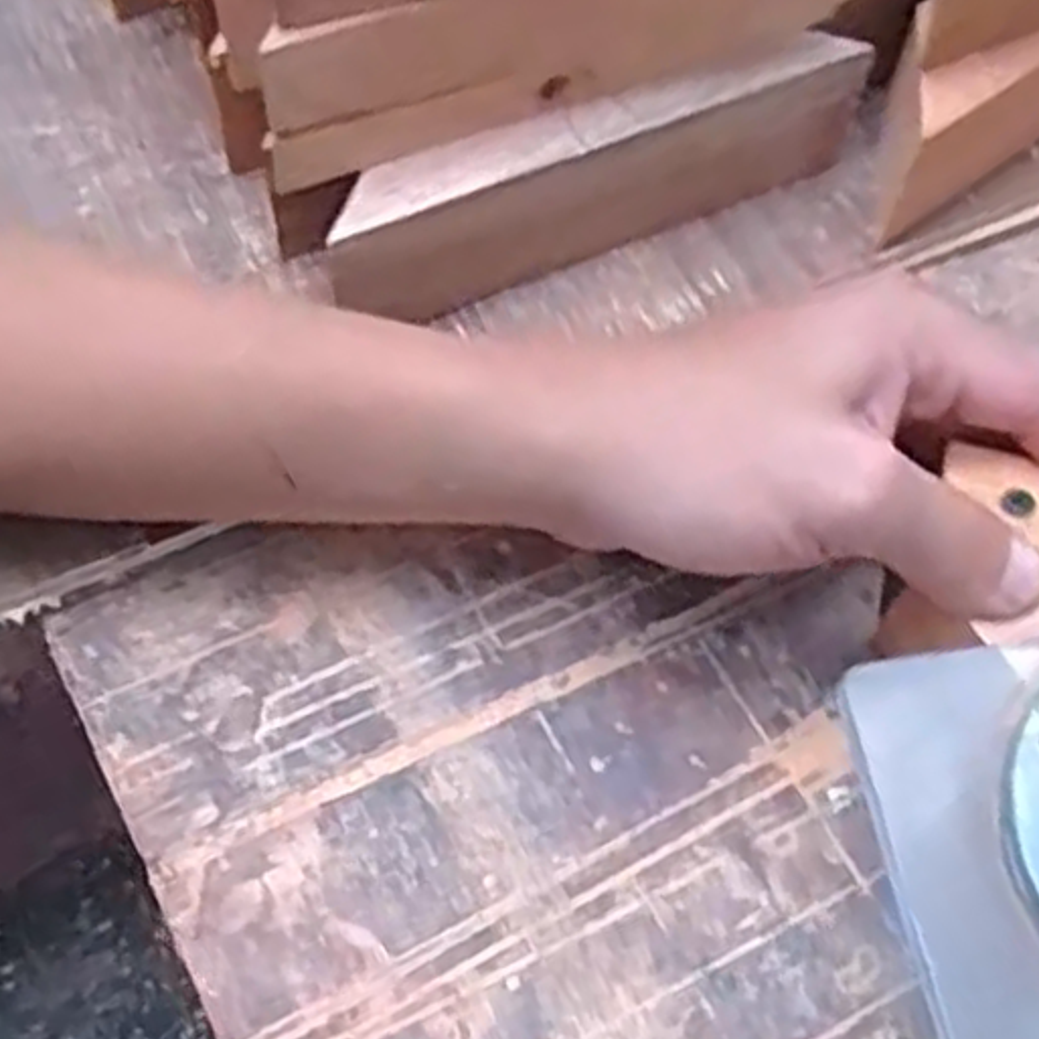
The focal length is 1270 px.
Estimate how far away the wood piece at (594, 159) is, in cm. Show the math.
Endpoints: (320, 266), (867, 83)
Physical span ≈ 15.7 cm
Apparent span = √((867 − 320)² + (266 − 83)²) = 577 px
Distance = focal length × physical span / apparent span = 1270 × 15.7 / 577 = 34.6 cm
